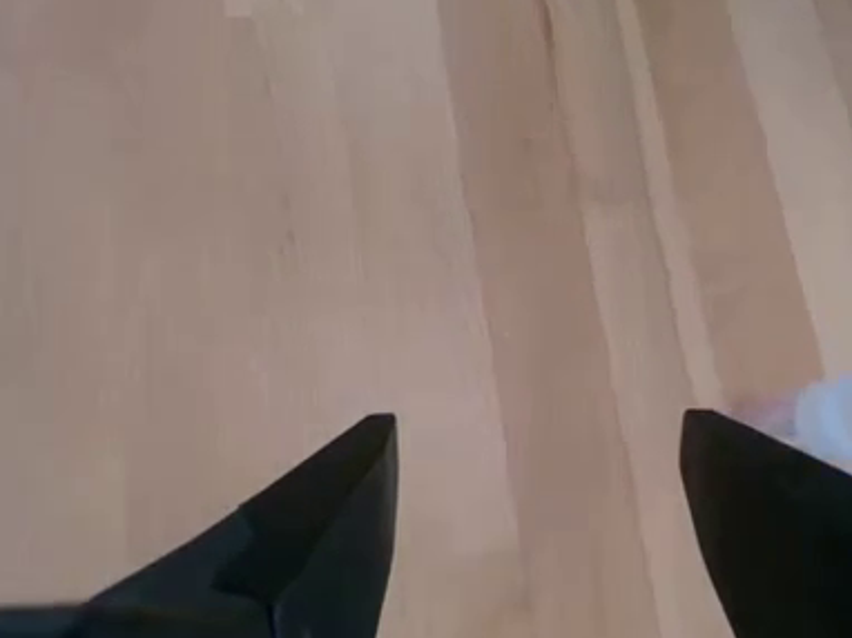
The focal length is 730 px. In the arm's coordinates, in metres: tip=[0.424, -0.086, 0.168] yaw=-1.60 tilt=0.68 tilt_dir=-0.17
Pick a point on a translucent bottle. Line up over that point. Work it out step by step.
Translucent bottle: pixel (839, 420)
Going straight down, the gripper lands at: (455, 515)
Error right in the image ≈ 0.124 m
Error up in the image ≈ 0.030 m
Image right, in the arm's axes = (cos(yaw), sin(yaw)) = (cos(-1.60), sin(-1.60)) = (-0.029, -1.000)
Image up, in the arm's axes = (-sin(yaw), cos(yaw)) = (1.000, -0.029)
Move = error right × image right + error up × image up = 0.124 × (-0.029, -1.000) + 0.030 × (1.000, -0.029) = (0.026, -0.125) m
New position = tip + move = (0.424, -0.086) + (0.026, -0.125) = (0.450, -0.211) m
Distance to move = √(0.026² + (-0.125)²) = 0.128 m
Already lined up (within 0.02 m)? 0.128 ≥ 0.02, so no
